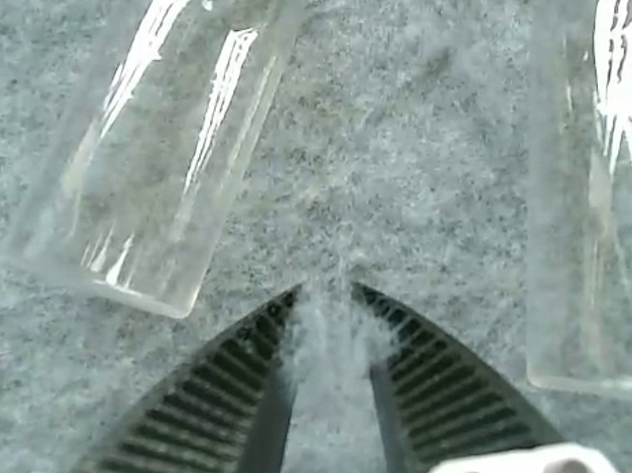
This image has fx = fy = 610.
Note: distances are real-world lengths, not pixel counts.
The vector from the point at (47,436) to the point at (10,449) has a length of 0.009 m.
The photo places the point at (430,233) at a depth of 0.153 m.
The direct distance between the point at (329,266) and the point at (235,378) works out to 0.054 m.
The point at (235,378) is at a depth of 0.106 m.
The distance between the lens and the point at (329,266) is 0.154 m.
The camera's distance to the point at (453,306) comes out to 0.148 m.
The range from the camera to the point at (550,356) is 0.143 m.
